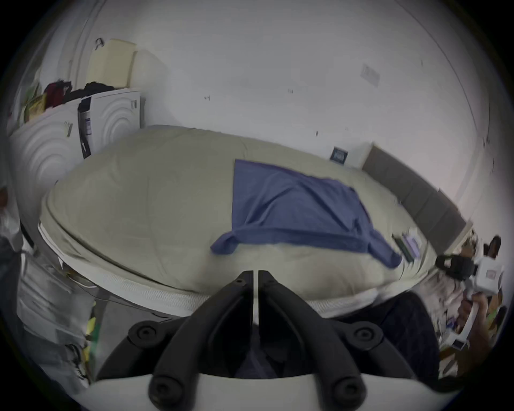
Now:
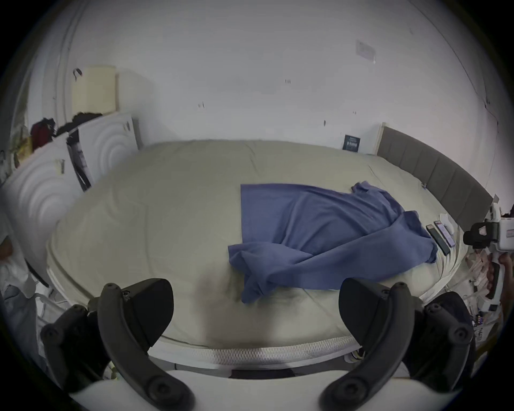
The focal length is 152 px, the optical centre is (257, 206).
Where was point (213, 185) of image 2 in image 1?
[208, 170]
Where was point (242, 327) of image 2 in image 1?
[220, 278]
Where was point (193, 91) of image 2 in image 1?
[202, 83]
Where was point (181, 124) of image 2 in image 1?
[184, 111]
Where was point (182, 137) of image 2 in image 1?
[183, 124]
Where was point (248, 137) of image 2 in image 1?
[244, 134]
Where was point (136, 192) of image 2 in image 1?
[137, 165]
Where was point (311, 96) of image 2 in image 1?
[309, 107]
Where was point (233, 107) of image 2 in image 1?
[236, 105]
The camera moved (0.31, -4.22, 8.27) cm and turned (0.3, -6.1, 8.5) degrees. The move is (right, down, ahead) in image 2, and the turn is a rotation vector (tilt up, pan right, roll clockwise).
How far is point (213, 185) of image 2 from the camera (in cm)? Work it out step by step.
Match in image 1: (208, 170)
Lens distortion: small
Without the rotation = (208, 170) rotated by (-0.3, 6.1, -8.5) degrees = (221, 178)
Disparity in x = 221 − 213 = 8 px, too small to triangulate
Estimated depth ≈ 52.8 cm
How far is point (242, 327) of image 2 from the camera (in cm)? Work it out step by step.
Match in image 1: (220, 278)
Lens distortion: too large to triangulate
Estimated depth ≈ 18.8 cm
